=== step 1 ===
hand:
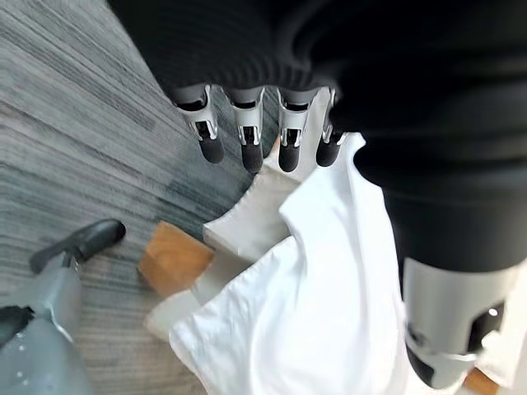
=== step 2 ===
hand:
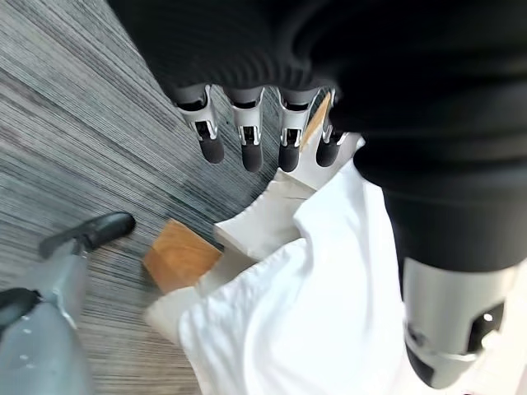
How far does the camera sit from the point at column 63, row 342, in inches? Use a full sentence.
Relative to the camera, the point at column 63, row 342 sits at a depth of 9.5 inches.
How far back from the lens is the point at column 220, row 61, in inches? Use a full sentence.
Relative to the camera, the point at column 220, row 61 sits at a depth of 2.8 inches.
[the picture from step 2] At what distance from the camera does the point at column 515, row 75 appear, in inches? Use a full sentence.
Looking through the camera, the point at column 515, row 75 is about 1.6 inches away.
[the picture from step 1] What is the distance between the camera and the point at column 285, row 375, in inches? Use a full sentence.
The photo places the point at column 285, row 375 at a depth of 10.8 inches.
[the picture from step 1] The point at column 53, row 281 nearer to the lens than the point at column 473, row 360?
No.
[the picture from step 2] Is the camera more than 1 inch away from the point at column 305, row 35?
Yes.
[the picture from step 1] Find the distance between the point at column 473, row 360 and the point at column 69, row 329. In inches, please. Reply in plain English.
Straight-line distance, the point at column 473, row 360 to the point at column 69, row 329: 15.4 inches.
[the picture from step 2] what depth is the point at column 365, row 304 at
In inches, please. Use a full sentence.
The camera sees the point at column 365, row 304 at a depth of 11.4 inches.
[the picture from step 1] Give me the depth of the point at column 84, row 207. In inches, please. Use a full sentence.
Along the camera's viewing axis, the point at column 84, row 207 is 21.9 inches out.
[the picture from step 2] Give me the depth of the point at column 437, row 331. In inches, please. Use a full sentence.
The point at column 437, row 331 lies at roughly 2.7 inches from the camera.
